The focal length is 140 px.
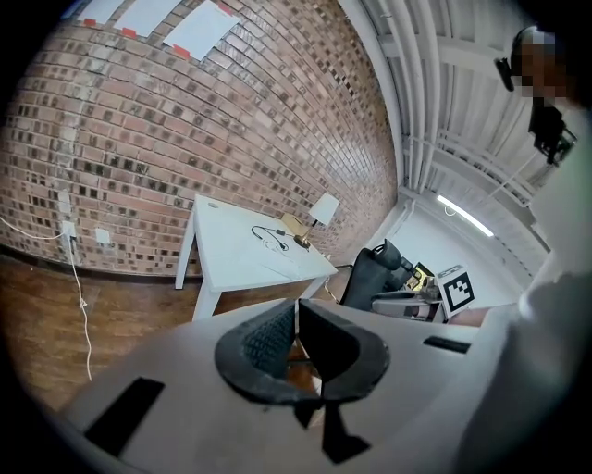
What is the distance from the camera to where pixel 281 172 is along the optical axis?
91.4 cm

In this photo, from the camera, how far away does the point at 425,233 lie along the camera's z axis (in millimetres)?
2699

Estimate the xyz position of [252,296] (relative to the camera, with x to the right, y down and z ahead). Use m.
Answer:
(-0.427, 0.627, 1.244)

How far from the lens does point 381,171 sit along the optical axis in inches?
69.97

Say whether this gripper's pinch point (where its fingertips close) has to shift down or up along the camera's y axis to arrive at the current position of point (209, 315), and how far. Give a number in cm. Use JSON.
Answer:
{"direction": "down", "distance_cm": 25.2}

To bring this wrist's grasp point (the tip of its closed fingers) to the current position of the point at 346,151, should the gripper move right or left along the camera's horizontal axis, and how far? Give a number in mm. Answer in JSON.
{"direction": "right", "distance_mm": 453}

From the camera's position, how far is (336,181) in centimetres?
131.4

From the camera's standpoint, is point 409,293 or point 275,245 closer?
point 409,293

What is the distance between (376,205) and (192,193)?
2.770 metres

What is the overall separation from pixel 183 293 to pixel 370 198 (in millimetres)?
2570

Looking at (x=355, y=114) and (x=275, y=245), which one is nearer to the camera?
(x=275, y=245)

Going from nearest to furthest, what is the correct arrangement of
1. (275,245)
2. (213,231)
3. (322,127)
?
(213,231), (275,245), (322,127)

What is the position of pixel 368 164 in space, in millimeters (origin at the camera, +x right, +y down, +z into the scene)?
(870, -814, 1475)

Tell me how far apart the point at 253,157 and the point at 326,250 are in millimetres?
1718

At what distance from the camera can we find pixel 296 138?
81.4 cm

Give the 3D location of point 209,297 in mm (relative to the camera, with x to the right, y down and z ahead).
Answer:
(-266, 202, 365)

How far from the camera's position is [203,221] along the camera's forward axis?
0.512 m

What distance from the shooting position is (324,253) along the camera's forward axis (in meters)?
2.143

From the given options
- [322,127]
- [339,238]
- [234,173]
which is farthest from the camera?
[339,238]

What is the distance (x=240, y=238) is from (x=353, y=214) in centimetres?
181.4

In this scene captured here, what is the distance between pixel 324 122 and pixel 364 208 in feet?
5.404

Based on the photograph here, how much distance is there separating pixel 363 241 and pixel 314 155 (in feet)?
9.576

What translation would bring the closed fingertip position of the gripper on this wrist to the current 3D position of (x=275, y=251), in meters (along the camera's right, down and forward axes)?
(-0.100, 0.031, 0.490)

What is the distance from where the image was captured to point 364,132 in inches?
44.33

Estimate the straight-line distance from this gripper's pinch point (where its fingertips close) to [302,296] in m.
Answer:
0.992

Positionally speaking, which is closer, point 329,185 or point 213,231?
point 213,231

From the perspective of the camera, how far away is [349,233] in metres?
2.336
